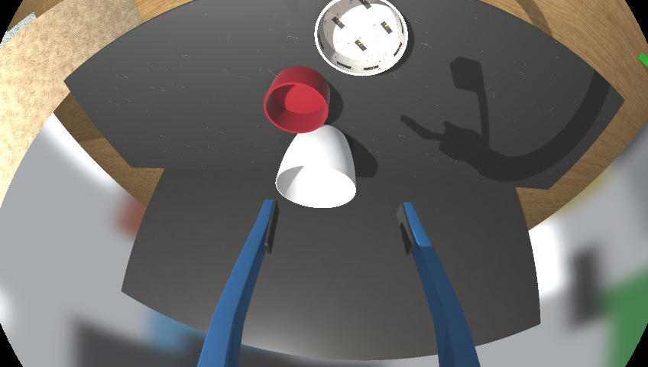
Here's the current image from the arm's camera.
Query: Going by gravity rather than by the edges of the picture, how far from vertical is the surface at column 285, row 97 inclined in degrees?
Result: 90
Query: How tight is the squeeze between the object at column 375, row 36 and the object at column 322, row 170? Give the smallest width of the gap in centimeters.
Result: 15.6
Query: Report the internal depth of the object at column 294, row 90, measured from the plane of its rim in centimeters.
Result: 5.8
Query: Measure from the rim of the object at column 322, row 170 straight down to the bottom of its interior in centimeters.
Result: 13.6
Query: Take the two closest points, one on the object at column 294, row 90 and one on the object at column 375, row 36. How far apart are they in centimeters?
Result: 5.0
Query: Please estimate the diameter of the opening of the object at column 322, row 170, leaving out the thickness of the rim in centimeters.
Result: 17.5
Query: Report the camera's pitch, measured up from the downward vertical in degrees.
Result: 57
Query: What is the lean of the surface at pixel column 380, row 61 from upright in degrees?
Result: 6
